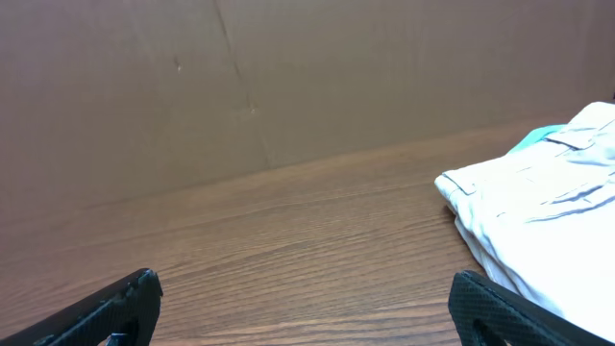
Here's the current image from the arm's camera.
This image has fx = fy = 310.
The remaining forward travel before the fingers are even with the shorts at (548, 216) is 17.3cm.
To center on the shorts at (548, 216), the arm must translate right.
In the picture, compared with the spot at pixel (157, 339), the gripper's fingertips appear higher.
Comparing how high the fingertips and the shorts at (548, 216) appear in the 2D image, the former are lower.
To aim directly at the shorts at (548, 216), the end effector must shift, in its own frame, down.
